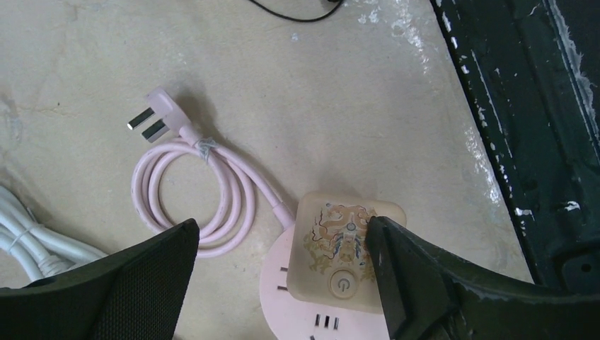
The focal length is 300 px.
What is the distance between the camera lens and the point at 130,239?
26.7 centimetres

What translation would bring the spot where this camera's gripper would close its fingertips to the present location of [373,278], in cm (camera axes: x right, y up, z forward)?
(4.2, -2.8, 0.1)

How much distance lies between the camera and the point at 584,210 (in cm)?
21.1

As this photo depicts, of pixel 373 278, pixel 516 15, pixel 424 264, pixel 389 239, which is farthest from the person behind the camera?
pixel 516 15

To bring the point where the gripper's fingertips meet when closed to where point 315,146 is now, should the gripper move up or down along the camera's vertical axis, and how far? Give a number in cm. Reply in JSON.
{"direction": "up", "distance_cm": 4.4}

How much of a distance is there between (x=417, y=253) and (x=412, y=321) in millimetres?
23

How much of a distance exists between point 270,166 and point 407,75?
0.123 m

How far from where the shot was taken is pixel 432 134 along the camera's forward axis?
22.2cm

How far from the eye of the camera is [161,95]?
21.0cm

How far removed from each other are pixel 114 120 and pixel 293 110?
15.4 centimetres

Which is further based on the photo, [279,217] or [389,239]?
[279,217]

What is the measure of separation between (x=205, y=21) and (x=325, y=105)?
0.373 ft

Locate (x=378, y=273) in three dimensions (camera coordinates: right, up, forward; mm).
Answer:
(34, -45, 137)

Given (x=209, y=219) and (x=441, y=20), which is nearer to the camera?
(x=441, y=20)

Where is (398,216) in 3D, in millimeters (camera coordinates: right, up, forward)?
(49, -23, 159)

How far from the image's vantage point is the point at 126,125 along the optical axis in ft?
0.833

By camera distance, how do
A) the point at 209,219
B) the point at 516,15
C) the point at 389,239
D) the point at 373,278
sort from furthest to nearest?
the point at 209,219
the point at 516,15
the point at 373,278
the point at 389,239

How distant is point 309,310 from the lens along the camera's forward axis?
0.732 ft

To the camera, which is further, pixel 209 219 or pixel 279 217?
pixel 209 219

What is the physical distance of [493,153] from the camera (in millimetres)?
216

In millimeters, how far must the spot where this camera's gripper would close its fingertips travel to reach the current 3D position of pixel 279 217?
82

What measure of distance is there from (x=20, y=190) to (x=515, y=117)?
0.417 metres

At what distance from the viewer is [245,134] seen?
0.793 feet

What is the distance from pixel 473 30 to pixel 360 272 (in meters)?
0.181

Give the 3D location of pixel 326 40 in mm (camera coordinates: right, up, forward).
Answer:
(16, 97, 224)

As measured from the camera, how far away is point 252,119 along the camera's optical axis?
23.9 centimetres

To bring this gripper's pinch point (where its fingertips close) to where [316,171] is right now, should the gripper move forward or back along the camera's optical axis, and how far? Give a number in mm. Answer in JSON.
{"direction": "forward", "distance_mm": 89}
